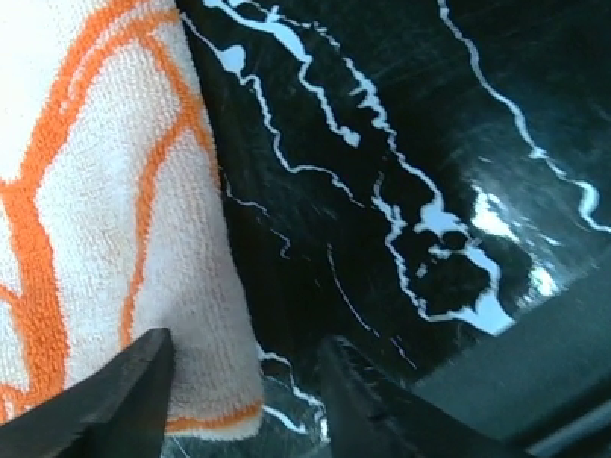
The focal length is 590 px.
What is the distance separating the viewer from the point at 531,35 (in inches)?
5.96

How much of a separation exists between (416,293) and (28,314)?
0.347 feet

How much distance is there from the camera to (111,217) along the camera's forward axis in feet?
0.488

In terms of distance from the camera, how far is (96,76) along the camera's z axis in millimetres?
143

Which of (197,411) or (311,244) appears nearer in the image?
(197,411)

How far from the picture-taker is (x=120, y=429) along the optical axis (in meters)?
0.089

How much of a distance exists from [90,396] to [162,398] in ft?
0.125

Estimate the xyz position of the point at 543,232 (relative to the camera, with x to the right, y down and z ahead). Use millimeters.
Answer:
(60, 1, 156)

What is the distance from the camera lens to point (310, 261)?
0.166 metres

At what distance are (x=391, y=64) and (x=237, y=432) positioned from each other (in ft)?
0.334

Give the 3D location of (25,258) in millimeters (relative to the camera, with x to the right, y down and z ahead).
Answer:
(-77, 8, 155)

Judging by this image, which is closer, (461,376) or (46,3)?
(46,3)

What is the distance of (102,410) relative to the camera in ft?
0.291

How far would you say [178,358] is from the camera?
0.469 feet

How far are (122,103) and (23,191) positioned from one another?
38 millimetres

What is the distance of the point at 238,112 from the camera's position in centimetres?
16.4

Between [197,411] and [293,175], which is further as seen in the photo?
[293,175]

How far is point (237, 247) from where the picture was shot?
16.9 centimetres

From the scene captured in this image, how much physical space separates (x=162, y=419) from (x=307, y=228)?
6.5 centimetres

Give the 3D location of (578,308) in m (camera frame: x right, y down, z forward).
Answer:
(0.070, 0.021, 0.158)

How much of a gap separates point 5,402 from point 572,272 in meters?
0.156
